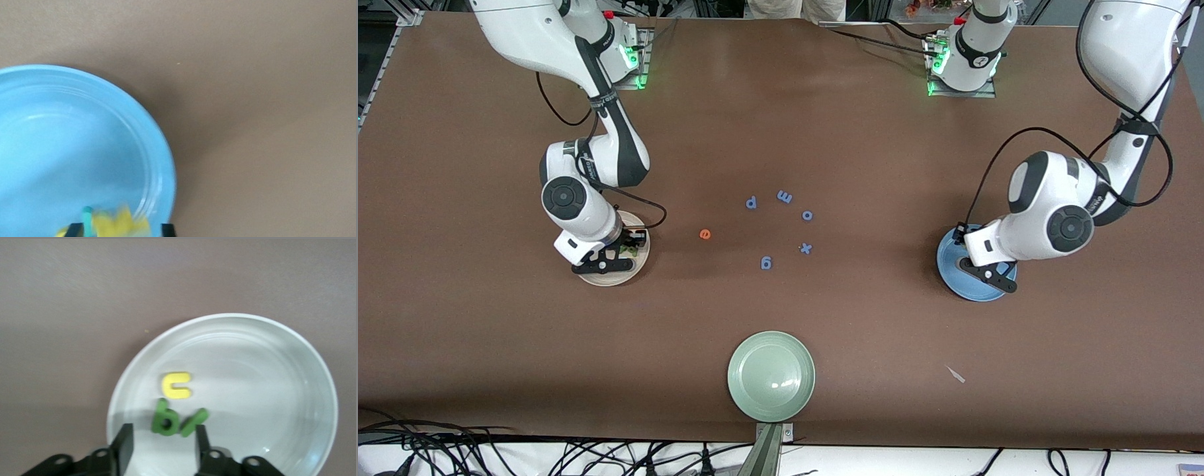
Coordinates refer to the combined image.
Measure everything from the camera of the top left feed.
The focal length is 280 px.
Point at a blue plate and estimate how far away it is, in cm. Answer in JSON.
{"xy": [14, 151], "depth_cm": 22.3}
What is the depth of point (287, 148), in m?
0.26
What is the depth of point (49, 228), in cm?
24.4
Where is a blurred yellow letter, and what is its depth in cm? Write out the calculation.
Position in the image: (115, 227)
Edge pixels: (96, 233), (146, 218)
Size in the image = √((146 − 96)² + (233 − 218)²) = 52 px
True size ≈ 4.4 cm
Depth = focal length × true size / size in the image = 280 × 4.4 / 52 = 23.7 cm
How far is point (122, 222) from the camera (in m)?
0.24
